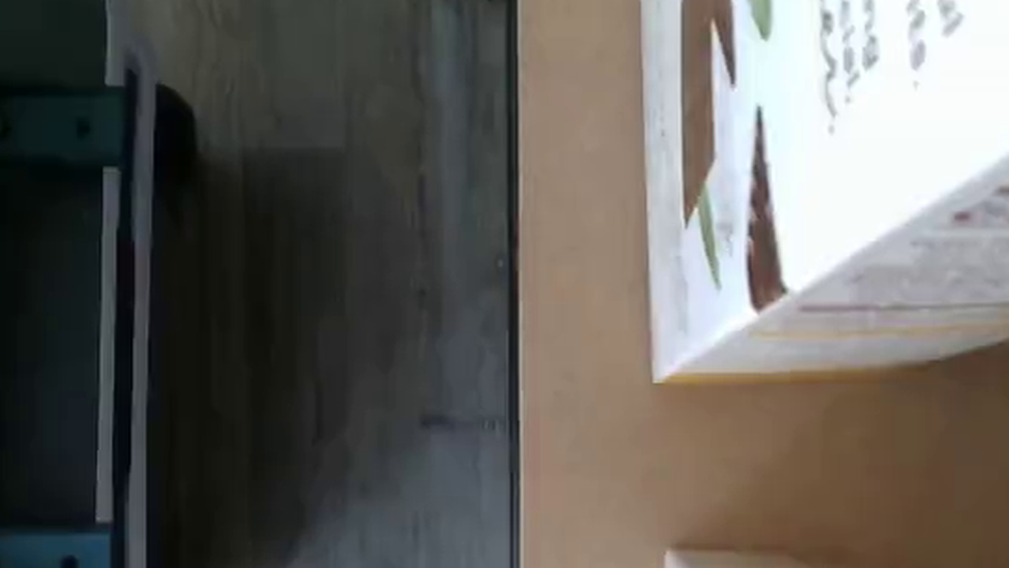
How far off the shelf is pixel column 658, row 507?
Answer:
0.0 cm
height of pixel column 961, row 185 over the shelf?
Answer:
17.5 cm
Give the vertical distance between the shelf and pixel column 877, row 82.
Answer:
16.5 cm
